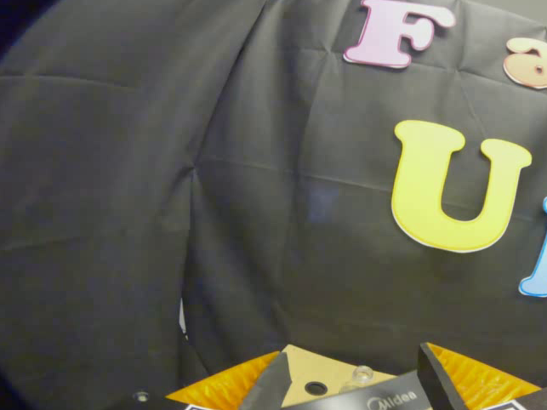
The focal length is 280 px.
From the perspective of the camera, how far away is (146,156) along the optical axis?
25.75 inches

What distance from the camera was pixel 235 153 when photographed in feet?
2.450

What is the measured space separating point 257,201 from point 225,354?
64.5 centimetres

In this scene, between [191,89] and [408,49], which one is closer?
[408,49]

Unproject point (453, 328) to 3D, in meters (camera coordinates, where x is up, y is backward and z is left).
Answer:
(-0.381, -0.533, -0.458)

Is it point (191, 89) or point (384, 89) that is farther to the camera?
point (191, 89)

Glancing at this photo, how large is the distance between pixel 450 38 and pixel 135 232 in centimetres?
103.0

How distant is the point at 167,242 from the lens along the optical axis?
728mm

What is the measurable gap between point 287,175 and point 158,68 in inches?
20.09

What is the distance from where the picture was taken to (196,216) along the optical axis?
0.791 metres

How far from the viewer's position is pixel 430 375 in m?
0.087

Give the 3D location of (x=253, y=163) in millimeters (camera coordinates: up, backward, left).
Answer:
(125, -730, 56)

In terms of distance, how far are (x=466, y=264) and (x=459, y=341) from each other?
272 millimetres

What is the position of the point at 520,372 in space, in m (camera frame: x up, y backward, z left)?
(-0.604, -0.414, -0.713)

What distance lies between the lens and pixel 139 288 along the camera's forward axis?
0.665 m

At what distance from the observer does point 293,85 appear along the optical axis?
0.707m

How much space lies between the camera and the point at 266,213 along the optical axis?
731mm

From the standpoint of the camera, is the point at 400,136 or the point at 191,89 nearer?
the point at 400,136

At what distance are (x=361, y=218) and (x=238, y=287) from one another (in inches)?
17.24

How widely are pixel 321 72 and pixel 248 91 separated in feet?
0.704

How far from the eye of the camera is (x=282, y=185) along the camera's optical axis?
0.714 metres
